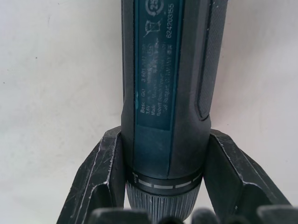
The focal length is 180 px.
- nearest pick (pixel column 144, row 42, pixel column 91, row 111): Pixel column 144, row 42.
- closer to camera (pixel column 74, row 89 vs the screwdriver at column 167, row 94): The screwdriver at column 167, row 94.
- camera depth of pixel column 153, row 146: 7.0cm.
- pixel column 232, row 197 compared to pixel column 246, row 55, nearer: Pixel column 232, row 197.
- camera-to-pixel column 199, row 128 distance: 7.0cm.
- distance the screwdriver at column 167, row 94 to pixel column 232, row 197: 4.3cm.
